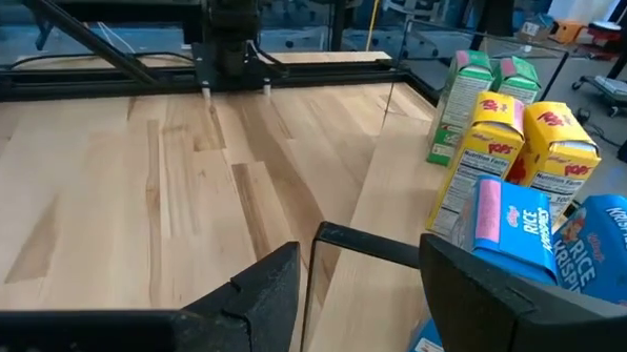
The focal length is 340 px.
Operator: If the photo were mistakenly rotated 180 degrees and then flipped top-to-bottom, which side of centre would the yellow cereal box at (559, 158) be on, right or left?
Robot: Left
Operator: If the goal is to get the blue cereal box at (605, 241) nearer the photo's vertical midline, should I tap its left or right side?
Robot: Right
